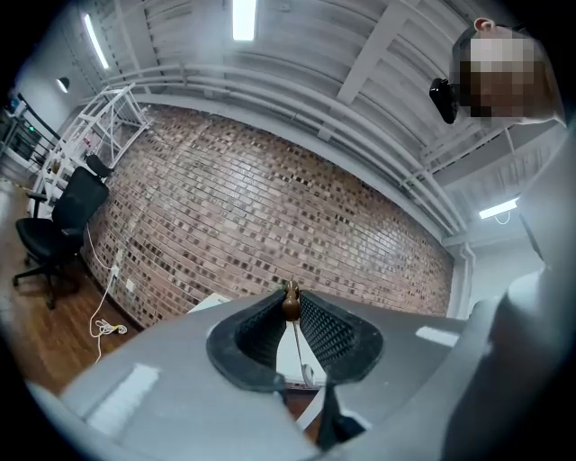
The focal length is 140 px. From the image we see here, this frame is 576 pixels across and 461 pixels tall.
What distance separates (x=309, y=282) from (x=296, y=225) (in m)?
0.485

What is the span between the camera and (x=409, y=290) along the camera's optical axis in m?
1.290

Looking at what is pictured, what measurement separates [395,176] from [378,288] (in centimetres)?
127.6

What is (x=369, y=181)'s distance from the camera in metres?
1.463

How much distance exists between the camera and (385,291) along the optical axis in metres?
1.205

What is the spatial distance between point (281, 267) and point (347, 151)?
1.566 metres

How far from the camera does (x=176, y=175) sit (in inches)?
39.54

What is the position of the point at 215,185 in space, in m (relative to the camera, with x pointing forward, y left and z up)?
(1.067, 0.638, 0.364)

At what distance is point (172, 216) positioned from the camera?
0.931 metres

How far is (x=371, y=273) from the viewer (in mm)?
1209

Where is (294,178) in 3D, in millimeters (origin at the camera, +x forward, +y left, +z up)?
(1245, -52, 467)

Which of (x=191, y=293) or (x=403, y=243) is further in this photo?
(x=403, y=243)

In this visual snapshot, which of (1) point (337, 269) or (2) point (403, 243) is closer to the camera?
(1) point (337, 269)

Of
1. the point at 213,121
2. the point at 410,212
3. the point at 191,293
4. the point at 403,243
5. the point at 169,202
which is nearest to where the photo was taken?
the point at 191,293

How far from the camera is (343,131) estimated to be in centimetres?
111.0

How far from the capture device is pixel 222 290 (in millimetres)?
912

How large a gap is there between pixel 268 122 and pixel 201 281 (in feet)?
5.767
